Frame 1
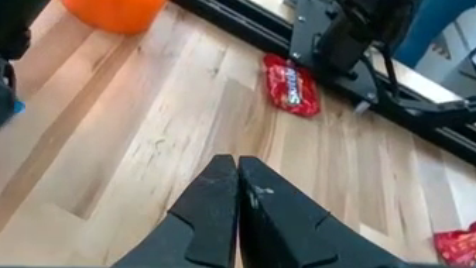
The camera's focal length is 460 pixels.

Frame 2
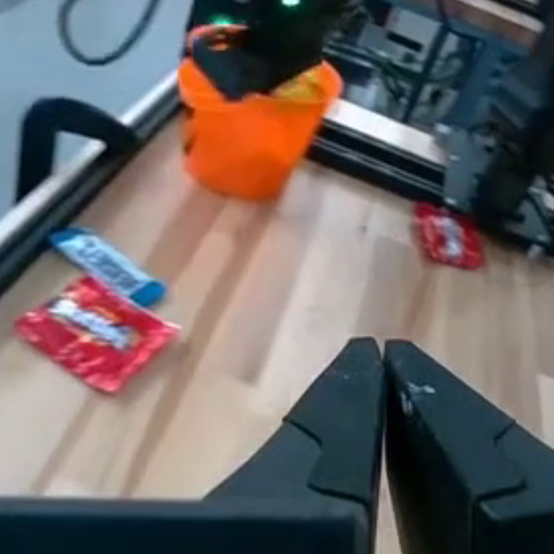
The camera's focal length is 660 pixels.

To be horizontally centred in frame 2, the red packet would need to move right.
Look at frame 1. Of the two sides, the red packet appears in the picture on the right.
